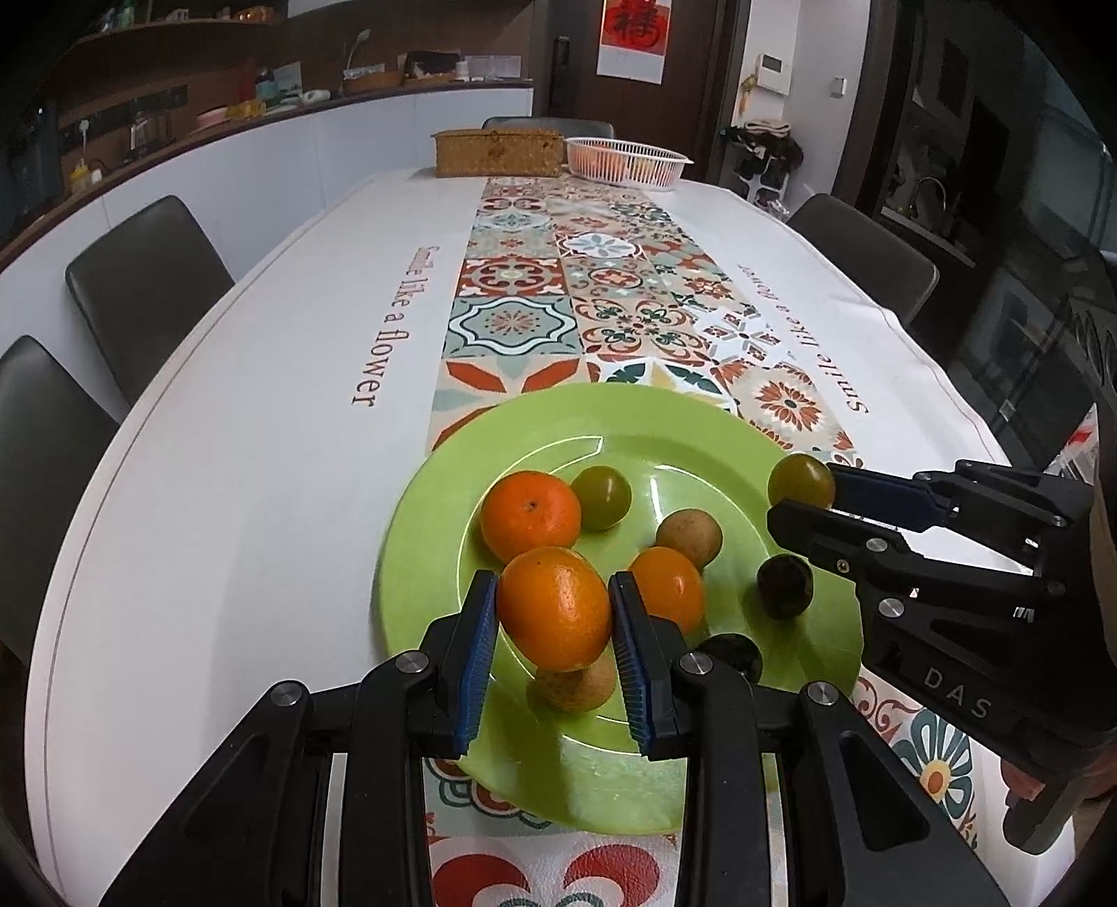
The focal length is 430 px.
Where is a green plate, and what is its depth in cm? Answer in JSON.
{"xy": [579, 773], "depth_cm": 12.0}
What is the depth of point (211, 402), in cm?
24.7
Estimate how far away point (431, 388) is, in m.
0.261
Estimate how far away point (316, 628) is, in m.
0.160
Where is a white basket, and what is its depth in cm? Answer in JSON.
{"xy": [614, 162], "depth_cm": 66.8}
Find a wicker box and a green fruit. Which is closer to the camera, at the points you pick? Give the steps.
Wicker box: at (467, 152), depth: about 65.3 cm
Green fruit: at (602, 492), depth: about 18.4 cm
Depths: 18.4 < 65.3
Closer: green fruit
